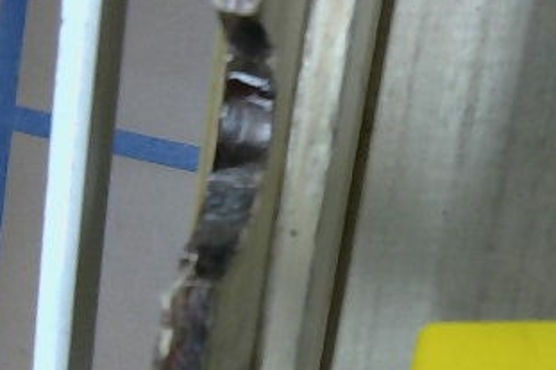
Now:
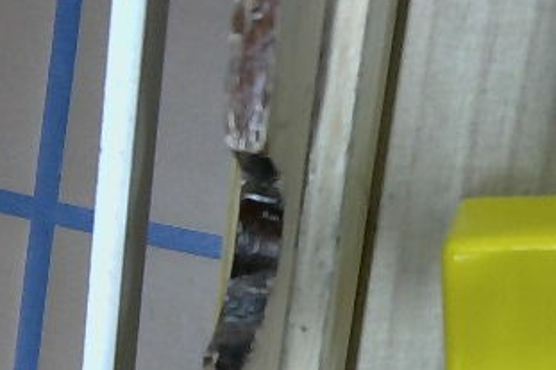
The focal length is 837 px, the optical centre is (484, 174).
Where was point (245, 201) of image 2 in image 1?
[231, 81]
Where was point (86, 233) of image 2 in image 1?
[45, 138]
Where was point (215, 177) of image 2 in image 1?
[189, 82]
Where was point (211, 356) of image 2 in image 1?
[189, 257]
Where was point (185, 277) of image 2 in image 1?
[155, 190]
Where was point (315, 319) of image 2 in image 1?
[307, 222]
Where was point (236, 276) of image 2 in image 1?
[219, 168]
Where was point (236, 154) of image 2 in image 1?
[223, 18]
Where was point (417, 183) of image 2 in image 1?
[420, 79]
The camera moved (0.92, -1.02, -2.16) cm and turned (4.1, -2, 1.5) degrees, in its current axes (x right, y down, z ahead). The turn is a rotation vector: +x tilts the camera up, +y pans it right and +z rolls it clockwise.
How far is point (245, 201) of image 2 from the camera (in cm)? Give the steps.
Match in image 1: (231, 81)
Lens distortion: small
Without the rotation = (231, 81) rotated by (-4.1, 2, -1.5) degrees = (262, 148)
Disparity in y = 148 - 201 = -53 px
Pixels from centre = 148 - 174 = -26 px
Depth = (focal length · move down - pixels from centre · move ahead) / disparity = (837 · (-1.02) - (-26) · (-2.16)) / (-53) = (-853.74 - 56.16) / (-53) = -909.9 / (-53) = 17.2 cm
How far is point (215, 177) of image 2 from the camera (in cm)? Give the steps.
Match in image 1: (189, 82)
Lens distortion: small
Without the rotation = (189, 82) rotated by (-4.1, 2, -1.5) degrees = (221, 150)
Disparity in y = 150 - 177 = -27 px
Pixels from centre = 150 - 174 = -24 px
Depth = (focal length · move down - pixels from centre · move ahead) / disparity = (837 · (-1.02) - (-24) · (-2.16)) / (-27) = (-853.74 - 51.84) / (-27) = -905.58 / (-27) = 33.5 cm
